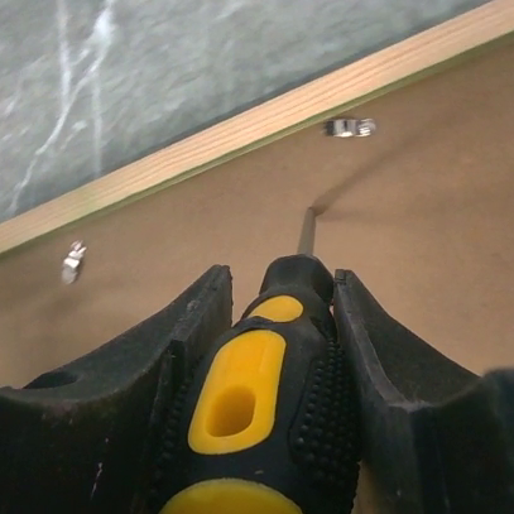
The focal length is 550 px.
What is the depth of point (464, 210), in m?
0.24
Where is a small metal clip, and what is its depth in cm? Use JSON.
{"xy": [71, 263], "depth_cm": 30.4}
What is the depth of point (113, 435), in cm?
6.1
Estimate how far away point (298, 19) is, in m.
0.27
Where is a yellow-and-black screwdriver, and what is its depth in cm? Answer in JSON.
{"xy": [260, 436], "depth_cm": 7.8}
